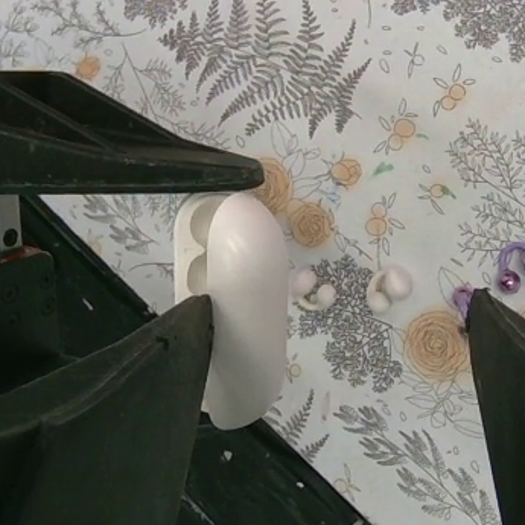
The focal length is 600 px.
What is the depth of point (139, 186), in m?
0.150
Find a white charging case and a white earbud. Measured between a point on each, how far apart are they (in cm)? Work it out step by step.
White charging case: at (229, 239), depth ≈ 15.5 cm
White earbud: at (391, 285), depth ≈ 34.1 cm
Offset in the image plane ≈ 6.3 cm
Depth offset = 34.1 − 15.5 = 18.6 cm
Straight-line distance = √(offset in the image plane² + depth offset²) = √(6.3² + 18.6²) = 19.6 cm
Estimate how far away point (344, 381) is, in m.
0.359
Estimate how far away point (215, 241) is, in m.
0.156
